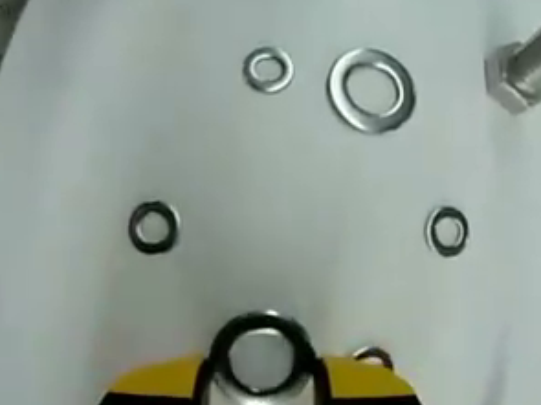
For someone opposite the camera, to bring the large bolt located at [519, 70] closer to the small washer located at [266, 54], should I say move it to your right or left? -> right
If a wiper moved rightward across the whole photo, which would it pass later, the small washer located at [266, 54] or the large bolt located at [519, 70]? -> the large bolt
